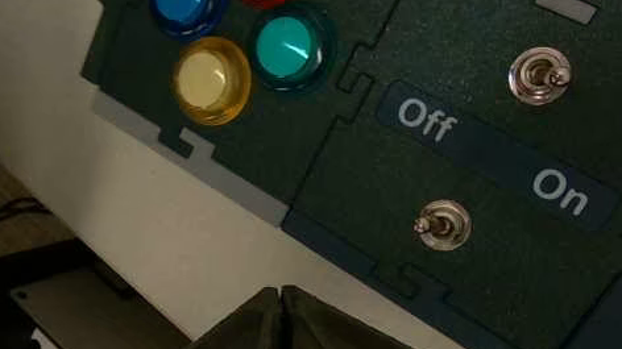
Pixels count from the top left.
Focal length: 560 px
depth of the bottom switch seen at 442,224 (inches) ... 7
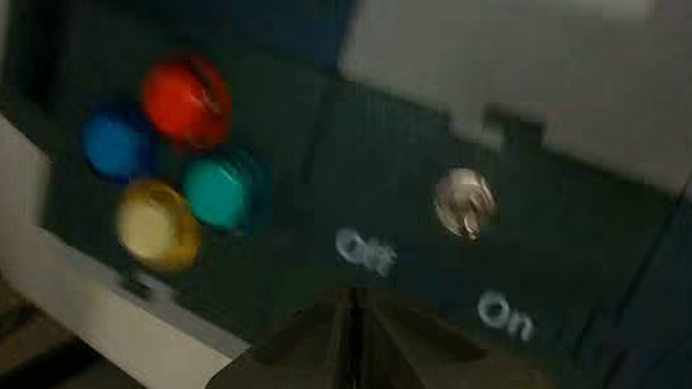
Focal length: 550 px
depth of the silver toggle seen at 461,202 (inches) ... 6
